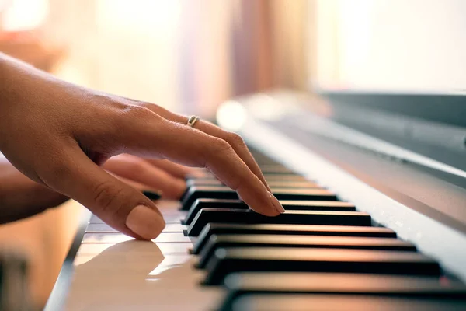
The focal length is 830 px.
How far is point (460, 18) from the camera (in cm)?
46.6
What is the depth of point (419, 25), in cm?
53.5
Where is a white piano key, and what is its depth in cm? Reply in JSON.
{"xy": [161, 246], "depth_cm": 38.0}
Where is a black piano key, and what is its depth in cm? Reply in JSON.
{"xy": [315, 261], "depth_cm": 33.0}
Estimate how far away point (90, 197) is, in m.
0.387
